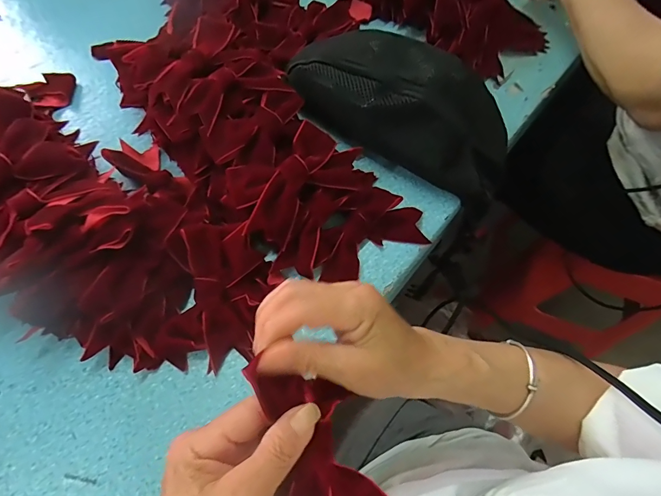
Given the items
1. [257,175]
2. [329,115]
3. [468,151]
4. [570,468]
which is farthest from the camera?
[329,115]

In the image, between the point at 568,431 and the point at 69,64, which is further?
the point at 69,64

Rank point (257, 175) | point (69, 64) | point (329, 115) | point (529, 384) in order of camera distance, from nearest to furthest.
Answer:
point (529, 384) → point (257, 175) → point (329, 115) → point (69, 64)

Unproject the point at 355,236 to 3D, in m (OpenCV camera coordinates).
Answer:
(0.025, -0.011, 0.371)

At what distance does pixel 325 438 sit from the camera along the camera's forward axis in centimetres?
21.5

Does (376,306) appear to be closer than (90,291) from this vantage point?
Yes

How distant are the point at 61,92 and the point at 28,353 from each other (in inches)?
12.48

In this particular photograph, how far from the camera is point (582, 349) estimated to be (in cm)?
84.2

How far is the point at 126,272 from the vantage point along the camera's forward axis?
0.303 meters

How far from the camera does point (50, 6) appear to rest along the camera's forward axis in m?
0.539

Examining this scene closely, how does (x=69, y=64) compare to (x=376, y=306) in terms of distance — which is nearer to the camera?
(x=376, y=306)

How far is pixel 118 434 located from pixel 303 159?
28.1cm

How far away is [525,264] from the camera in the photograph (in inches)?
30.31

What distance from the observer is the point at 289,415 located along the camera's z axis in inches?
8.22

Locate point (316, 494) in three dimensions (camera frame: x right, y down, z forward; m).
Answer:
(-0.008, 0.137, 0.204)

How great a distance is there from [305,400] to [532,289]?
74.7 cm

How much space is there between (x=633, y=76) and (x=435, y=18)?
246 mm

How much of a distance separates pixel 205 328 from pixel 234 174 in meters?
0.139

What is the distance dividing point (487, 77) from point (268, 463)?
0.528m

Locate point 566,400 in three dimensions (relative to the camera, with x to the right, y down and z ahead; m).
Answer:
(0.183, 0.119, 0.285)

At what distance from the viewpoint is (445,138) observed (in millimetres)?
374

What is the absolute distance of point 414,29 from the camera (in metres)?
0.541

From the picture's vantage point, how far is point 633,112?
1.431ft
